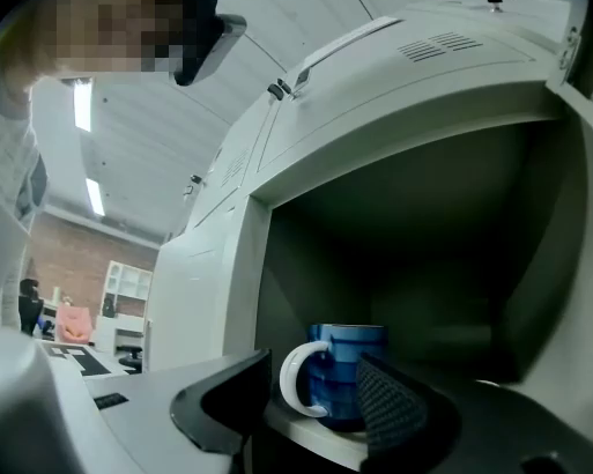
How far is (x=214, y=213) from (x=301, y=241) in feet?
0.423

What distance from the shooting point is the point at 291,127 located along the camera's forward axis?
0.570 feet

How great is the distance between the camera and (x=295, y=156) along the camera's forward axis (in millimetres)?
137

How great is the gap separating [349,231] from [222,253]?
0.193m

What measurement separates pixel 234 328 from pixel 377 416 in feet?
0.378

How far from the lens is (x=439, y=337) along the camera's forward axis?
0.890ft

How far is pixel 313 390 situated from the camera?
11.2 centimetres

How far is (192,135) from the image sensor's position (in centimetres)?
165.3

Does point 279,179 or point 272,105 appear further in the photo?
point 272,105

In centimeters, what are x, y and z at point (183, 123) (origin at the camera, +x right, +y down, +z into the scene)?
(-113.8, -116.2, 150.2)

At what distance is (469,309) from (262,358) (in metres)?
0.436

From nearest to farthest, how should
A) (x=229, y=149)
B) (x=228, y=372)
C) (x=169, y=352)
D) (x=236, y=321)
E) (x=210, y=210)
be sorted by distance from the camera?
(x=228, y=372) < (x=236, y=321) < (x=169, y=352) < (x=210, y=210) < (x=229, y=149)

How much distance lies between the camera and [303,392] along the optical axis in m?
0.128

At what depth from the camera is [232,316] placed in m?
0.128

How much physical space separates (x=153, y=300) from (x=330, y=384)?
0.323m

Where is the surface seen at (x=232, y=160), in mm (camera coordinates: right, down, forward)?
(-111, -135, 294)

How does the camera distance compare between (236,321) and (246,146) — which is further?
(246,146)

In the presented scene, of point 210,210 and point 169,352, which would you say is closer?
point 169,352

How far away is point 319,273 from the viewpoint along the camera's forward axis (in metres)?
0.269

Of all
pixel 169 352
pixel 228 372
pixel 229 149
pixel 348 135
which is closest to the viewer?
pixel 228 372

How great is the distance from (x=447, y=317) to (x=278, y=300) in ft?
1.242

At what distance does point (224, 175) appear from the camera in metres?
0.286

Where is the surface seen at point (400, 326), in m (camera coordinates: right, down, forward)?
(0.250, 0.211, 0.341)
